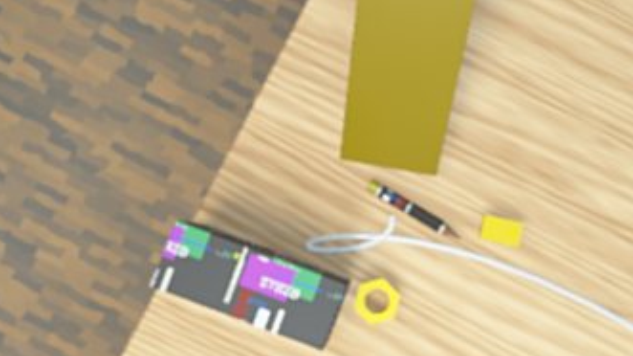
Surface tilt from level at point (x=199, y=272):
0°
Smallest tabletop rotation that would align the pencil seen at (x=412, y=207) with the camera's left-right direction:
31°
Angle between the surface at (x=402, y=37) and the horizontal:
45°
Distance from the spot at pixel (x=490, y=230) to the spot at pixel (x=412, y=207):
6.5 cm
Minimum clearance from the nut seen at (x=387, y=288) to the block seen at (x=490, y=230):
7.8 cm
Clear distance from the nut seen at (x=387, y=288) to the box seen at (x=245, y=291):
0.8 cm
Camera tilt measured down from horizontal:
83°
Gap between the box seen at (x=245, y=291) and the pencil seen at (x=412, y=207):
6.7 cm
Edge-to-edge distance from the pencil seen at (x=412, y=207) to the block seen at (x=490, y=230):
1.4 cm
